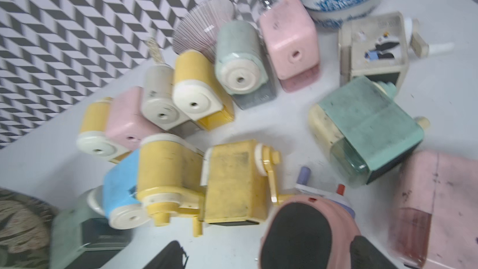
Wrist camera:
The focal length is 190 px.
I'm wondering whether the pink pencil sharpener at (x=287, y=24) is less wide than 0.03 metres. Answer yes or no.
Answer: no
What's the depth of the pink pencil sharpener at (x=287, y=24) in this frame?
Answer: around 8.3 inches
